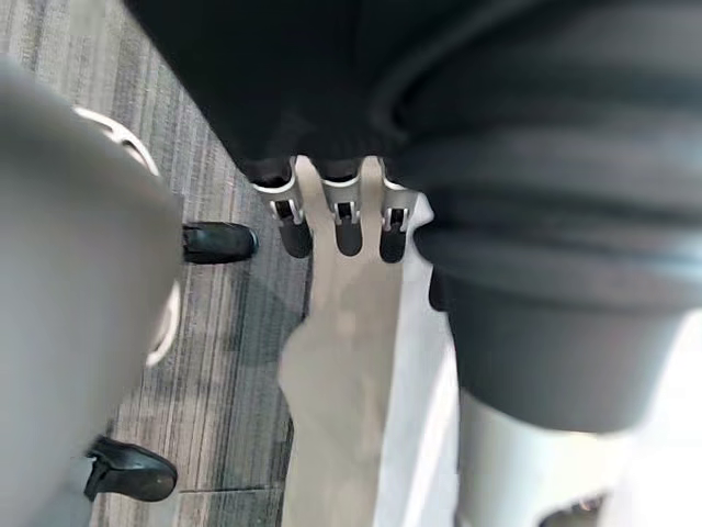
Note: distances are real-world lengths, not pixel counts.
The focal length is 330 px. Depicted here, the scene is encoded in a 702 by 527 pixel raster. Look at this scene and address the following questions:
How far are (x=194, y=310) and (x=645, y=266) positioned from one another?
2.052 ft

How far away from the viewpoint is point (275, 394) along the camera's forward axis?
0.632 meters

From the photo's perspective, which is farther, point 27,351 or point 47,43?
point 47,43

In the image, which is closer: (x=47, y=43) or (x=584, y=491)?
(x=584, y=491)

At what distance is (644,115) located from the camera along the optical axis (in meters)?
0.045

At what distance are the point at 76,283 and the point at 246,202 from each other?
0.503 metres

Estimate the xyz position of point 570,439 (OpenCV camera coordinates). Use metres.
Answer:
(0.041, 0.032, 0.065)

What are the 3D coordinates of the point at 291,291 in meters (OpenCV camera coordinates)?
(-0.131, 0.034, 0.625)

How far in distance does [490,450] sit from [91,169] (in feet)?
0.520

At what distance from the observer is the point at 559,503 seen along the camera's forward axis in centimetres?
7.0

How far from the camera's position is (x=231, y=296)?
1.943 ft

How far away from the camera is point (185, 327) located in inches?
22.77

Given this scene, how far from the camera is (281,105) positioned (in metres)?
0.071

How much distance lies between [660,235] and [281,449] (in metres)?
0.715

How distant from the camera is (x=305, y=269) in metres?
0.628

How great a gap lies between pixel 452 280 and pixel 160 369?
649 mm

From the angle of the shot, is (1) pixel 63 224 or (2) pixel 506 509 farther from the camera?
(1) pixel 63 224

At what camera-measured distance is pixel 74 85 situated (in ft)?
1.727

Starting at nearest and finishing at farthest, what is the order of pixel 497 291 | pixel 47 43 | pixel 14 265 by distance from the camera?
pixel 497 291, pixel 14 265, pixel 47 43

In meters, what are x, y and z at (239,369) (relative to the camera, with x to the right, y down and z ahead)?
(-0.222, 0.176, 0.608)

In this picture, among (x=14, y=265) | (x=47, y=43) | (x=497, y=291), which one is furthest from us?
(x=47, y=43)

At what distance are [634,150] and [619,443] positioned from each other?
0.191ft

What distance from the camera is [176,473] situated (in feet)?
1.800
